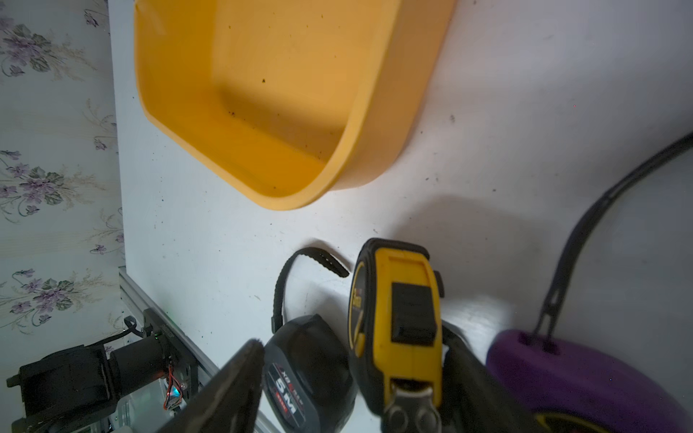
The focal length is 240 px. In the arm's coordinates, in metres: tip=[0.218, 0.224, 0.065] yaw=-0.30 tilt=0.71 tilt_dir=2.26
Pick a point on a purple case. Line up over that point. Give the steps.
Purple case: at (578, 382)
Going straight down, the gripper lands at: (409, 299)
Error right in the picture ≈ 0.070 m
Error up in the picture ≈ 0.002 m
Picture right, in the arm's axes = (cos(yaw), sin(yaw)) = (cos(-0.30), sin(-0.30)) = (0.955, -0.296)
Picture up, in the arm's axes = (-sin(yaw), cos(yaw)) = (0.296, 0.955)
Move = error right × picture right + error up × picture up = 0.070 × (0.955, -0.296) + 0.002 × (0.296, 0.955) = (0.067, -0.019) m
Target = tip + move = (0.218, 0.224) + (0.067, -0.019) = (0.285, 0.205) m
Length of the move = √(0.067² + (-0.019)²) = 0.070 m
Already lined up (within 0.02 m)? 0.070 ≥ 0.02, so no
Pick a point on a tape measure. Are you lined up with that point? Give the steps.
Tape measure: at (395, 332)
Going straight down, the gripper lands at: (409, 299)
Error right in the picture ≈ 0.020 m (as if seen from straight overhead; perspective puts the point's pixel left of the landing spot)
Error up in the picture ≈ 0.017 m (as if seen from straight overhead; perspective puts the point's pixel below the landing spot)
Picture right, in the arm's axes = (cos(yaw), sin(yaw)) = (cos(-0.30), sin(-0.30)) = (0.955, -0.296)
Picture up, in the arm's axes = (-sin(yaw), cos(yaw)) = (0.296, 0.955)
Move = error right × picture right + error up × picture up = 0.020 × (0.955, -0.296) + 0.017 × (0.296, 0.955) = (0.024, 0.010) m
Target = tip + move = (0.218, 0.224) + (0.024, 0.010) = (0.242, 0.234) m
Length of the move = √(0.024² + 0.010²) = 0.026 m
Lined up (within 0.02 m)? 0.026 ≥ 0.02, so no
